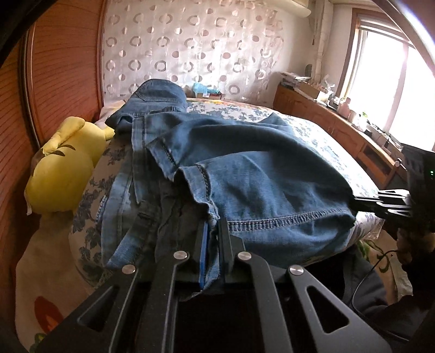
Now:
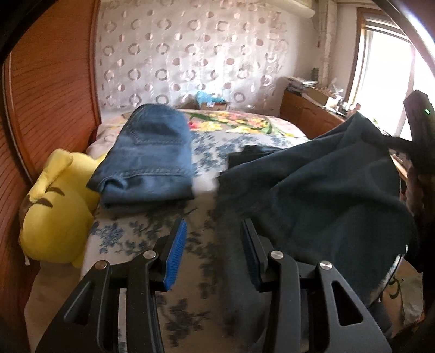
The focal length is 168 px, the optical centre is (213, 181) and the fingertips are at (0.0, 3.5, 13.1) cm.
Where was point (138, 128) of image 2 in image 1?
[146, 93]
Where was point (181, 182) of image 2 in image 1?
[180, 123]
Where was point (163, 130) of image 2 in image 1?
[165, 94]
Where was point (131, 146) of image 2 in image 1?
[141, 102]
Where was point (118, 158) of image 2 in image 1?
[131, 106]
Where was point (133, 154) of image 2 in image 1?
[142, 105]
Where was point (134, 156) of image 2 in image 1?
[143, 105]
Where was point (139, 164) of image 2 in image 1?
[147, 109]
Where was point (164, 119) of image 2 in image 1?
[166, 88]
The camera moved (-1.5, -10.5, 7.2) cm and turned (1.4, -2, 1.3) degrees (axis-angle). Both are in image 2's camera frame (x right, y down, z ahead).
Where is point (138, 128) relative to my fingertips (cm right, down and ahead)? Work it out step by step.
In image 1: (146, 93)
Lens distortion: too large to triangulate
Estimated depth ≈ 29.3 cm
Right of the camera ≈ -14.6 cm
Down from the camera ≈ -10.3 cm
From the fingertips = (right, down, depth) - fingertips = (-14.6, -10.3, 29.3) - (0.0, 3.5, 13.1) = (-14.6, -13.8, 16.2) cm
Between the fingers? no
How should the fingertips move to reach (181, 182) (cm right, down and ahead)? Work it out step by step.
In image 1: (180, 123)
Lens distortion: too large to triangulate
Estimated depth ≈ 22.7 cm
Right of the camera = (x - centre x) · depth / focal length = (181 - 213) · 22.7 / 168 = -4.3 cm
Down from the camera = (y - centre y) · depth / focal length = (182 - 181) · 22.7 / 168 = 0.1 cm
From the fingertips = (right, down, depth) - fingertips = (-4.3, 0.1, 22.7) - (0.0, 3.5, 13.1) = (-4.3, -3.4, 9.6) cm
Between the fingers? no
